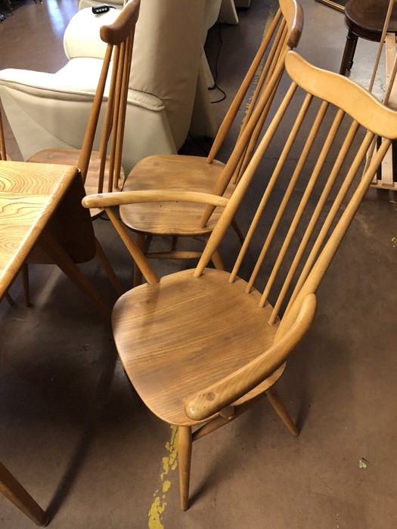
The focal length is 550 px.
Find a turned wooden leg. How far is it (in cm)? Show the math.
Pixel: (184, 463)
Opposite edges: (184, 426), (184, 510)
Apparent span = 510 - 426 = 84 px
True span ≈ 21.2 cm
Distance = focal length · true span / apparent span = 550 · 21.2 / 84 = 138.8 cm
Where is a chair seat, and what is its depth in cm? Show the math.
Pixel: (189, 338)
Opposite edges: (122, 362), (271, 307)
Apparent span = √((271 - 122)² + (362 - 307)²) = 159 px
True span ≈ 40.3 cm
Distance = focal length · true span / apparent span = 550 · 40.3 / 159 = 139.4 cm
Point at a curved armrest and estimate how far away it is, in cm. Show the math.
Pixel: (151, 197)
Opposite edges: (83, 199), (227, 199)
Apparent span = 227 - 83 = 144 px
True span ≈ 37.0 cm
Distance = focal length · true span / apparent span = 550 · 37.0 / 144 = 141.3 cm
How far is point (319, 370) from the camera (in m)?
1.802
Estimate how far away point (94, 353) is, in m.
1.838
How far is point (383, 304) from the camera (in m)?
1.977
